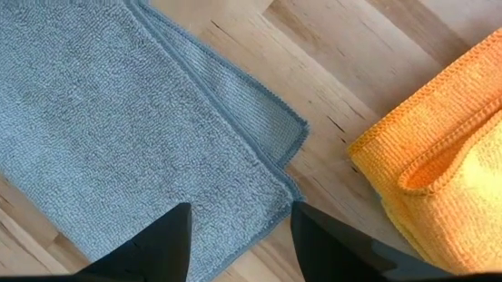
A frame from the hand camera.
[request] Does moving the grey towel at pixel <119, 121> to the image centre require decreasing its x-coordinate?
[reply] no
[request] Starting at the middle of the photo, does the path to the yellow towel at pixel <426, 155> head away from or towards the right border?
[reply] towards
